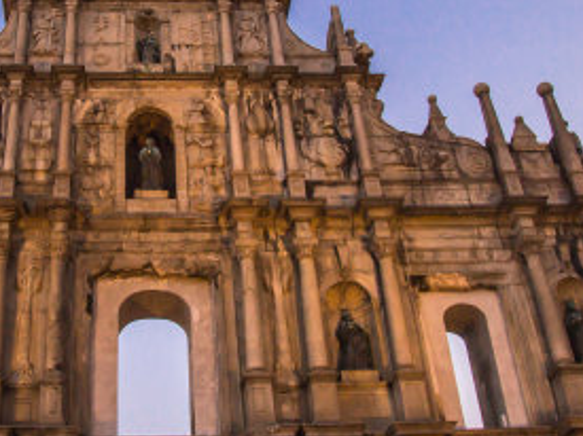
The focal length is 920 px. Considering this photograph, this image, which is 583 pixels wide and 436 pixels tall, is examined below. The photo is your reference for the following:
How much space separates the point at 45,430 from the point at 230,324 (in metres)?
3.25

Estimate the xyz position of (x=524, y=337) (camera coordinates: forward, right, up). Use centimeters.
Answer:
(1456, 346, -180)

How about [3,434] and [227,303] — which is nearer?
[3,434]

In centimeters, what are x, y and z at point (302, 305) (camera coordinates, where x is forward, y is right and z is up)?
(1397, 14, -131)

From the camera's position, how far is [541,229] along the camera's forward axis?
1555 centimetres

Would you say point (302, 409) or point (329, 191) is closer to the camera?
point (302, 409)

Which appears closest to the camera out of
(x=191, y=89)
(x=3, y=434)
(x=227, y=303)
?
(x=3, y=434)

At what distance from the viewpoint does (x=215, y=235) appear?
48.3 ft

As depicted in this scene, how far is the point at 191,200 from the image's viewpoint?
15257 mm

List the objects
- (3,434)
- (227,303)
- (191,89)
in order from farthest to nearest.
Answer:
1. (191,89)
2. (227,303)
3. (3,434)

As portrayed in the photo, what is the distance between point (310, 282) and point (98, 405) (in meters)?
3.64

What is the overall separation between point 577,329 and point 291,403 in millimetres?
4609

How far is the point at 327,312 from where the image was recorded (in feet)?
47.1

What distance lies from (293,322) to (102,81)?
5919 mm

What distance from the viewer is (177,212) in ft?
49.3

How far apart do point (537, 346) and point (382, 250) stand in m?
2.62

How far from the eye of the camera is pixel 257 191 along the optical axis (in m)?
15.3

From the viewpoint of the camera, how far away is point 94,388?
13193 mm

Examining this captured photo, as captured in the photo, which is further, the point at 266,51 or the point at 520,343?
the point at 266,51

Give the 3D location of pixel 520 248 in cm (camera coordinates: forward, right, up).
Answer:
(1515, 354, -48)

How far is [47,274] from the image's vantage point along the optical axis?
536 inches

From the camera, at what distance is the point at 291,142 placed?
1589cm

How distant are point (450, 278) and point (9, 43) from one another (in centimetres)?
911
